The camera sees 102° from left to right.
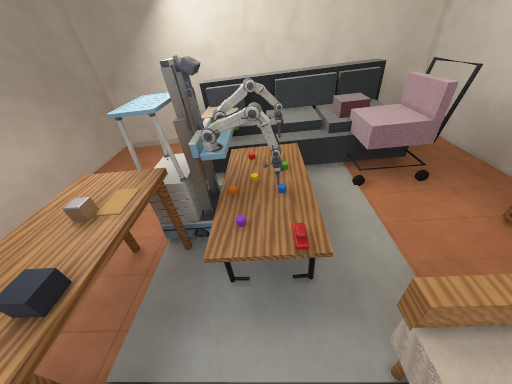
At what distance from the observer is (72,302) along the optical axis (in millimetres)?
718

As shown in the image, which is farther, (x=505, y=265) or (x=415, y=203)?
(x=415, y=203)

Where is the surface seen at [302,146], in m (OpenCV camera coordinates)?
(0.540, -0.529, 2.428)

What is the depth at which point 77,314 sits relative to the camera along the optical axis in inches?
57.96

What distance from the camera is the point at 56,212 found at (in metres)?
1.13

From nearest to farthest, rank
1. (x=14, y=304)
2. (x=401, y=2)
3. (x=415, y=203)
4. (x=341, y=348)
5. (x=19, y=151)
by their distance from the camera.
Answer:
(x=14, y=304), (x=341, y=348), (x=415, y=203), (x=19, y=151), (x=401, y=2)

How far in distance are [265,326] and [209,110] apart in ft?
8.51

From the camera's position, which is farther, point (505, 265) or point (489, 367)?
point (505, 265)

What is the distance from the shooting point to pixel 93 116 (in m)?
3.34

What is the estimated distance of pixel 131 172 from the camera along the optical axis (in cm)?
141.3

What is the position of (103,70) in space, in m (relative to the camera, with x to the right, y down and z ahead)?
(-2.332, -1.858, 3.195)

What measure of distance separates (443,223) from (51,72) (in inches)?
185.75

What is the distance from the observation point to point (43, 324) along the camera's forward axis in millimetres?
651

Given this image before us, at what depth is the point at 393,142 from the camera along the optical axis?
1978mm

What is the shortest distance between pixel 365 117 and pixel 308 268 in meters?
1.60

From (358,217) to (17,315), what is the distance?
6.818ft

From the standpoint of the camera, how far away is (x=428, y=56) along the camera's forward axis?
9.845ft

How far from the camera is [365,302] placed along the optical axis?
1.30 metres

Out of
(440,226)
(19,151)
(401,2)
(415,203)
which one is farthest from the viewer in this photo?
(401,2)

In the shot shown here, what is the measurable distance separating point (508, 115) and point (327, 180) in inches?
72.46

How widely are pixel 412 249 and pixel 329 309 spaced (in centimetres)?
83.6

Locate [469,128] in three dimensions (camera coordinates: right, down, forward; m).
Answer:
(2.553, -0.759, 2.499)

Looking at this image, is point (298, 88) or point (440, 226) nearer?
point (440, 226)
